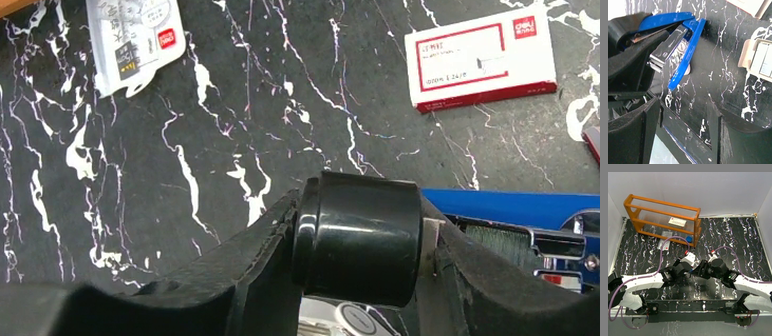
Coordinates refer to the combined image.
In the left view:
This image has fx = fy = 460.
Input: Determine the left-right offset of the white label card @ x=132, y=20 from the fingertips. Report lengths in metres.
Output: left 0.167 metres
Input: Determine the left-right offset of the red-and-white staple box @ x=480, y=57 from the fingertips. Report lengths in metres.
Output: right 0.057 metres
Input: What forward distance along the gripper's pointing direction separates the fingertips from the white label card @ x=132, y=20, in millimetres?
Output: 201 millimetres
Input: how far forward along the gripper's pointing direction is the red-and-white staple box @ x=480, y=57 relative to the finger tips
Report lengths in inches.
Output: 3.6 inches
